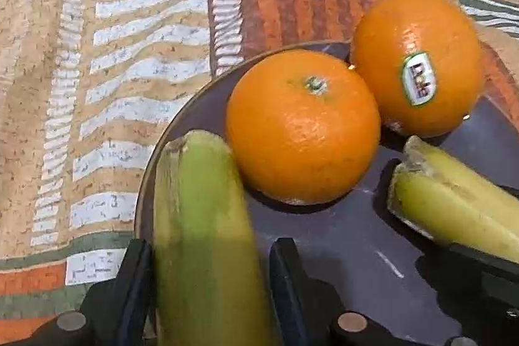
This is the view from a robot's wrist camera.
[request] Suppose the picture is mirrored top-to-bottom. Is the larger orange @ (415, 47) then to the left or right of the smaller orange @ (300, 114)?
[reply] Right
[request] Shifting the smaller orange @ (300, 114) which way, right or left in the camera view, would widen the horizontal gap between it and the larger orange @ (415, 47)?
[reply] Left
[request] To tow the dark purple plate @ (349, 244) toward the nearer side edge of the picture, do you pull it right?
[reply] Yes
